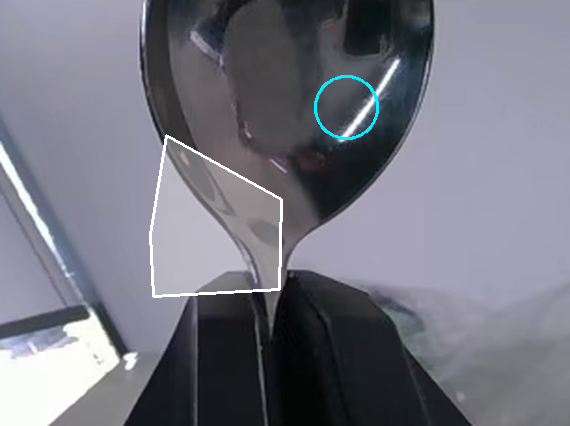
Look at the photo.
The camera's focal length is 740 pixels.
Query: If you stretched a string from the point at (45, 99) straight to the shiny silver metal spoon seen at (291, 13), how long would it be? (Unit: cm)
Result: 86.1cm
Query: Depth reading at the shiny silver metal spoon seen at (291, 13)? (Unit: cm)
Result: 10.9cm
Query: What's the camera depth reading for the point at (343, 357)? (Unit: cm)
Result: 7.4cm
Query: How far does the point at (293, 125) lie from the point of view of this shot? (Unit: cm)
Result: 11.1cm
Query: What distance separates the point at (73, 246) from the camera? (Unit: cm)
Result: 102.0cm
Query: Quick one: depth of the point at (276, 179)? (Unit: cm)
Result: 10.8cm
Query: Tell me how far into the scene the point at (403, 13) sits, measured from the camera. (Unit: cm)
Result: 11.4cm
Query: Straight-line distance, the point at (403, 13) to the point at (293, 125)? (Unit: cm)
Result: 2.3cm
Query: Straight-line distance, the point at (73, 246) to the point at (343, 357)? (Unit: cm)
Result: 99.5cm
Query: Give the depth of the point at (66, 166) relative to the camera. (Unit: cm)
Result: 94.8cm
